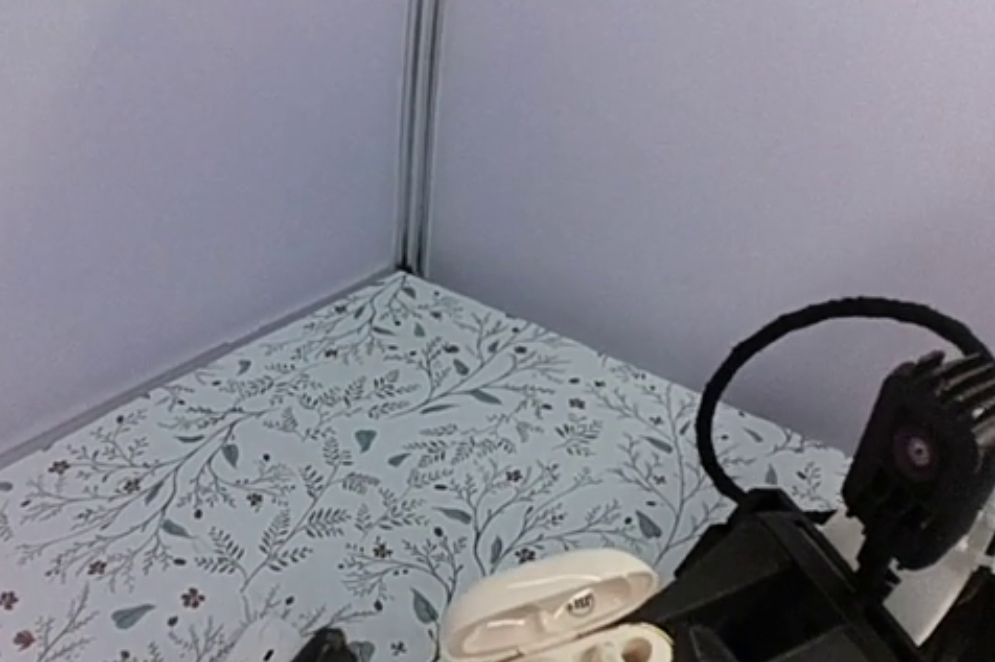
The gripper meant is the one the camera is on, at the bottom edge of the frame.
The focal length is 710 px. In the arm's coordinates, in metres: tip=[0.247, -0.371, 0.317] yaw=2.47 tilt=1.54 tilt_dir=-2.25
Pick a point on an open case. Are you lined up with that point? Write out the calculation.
Open case: at (548, 612)
Where the gripper would land if lowered vertically: below the image
Gap right in the image: about 0.012 m
Gap up in the image: about 0.043 m
Image right, in the arm's axes = (cos(yaw), sin(yaw)) = (cos(2.47), sin(2.47)) = (-0.783, 0.622)
Image up, in the arm's axes = (-sin(yaw), cos(yaw)) = (-0.622, -0.783)
Move = gap right * image right + gap up * image up = 0.012 * (-0.783, 0.622) + 0.043 * (-0.622, -0.783) = (-0.036, -0.026) m
Target = tip + move = (0.247, -0.371) + (-0.036, -0.026) = (0.211, -0.397) m
Length of the move = sqrt((-0.036)^2 + (-0.026)^2) = 0.044 m
Lined up (within 0.02 m)? 0.044 >= 0.02, so no
